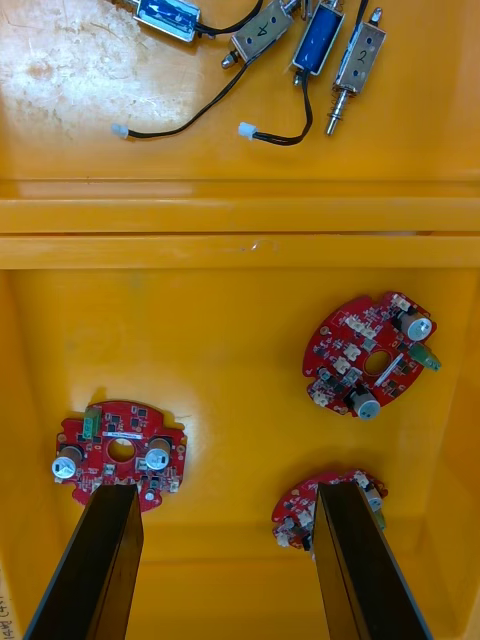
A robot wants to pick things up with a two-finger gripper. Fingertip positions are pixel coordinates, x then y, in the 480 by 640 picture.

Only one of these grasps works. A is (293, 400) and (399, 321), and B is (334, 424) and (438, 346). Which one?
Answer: B

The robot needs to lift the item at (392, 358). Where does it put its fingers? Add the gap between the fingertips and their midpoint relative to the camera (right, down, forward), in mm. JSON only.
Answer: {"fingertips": [[297, 334], [393, 402]], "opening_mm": 90, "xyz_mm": [80, 41, 267]}

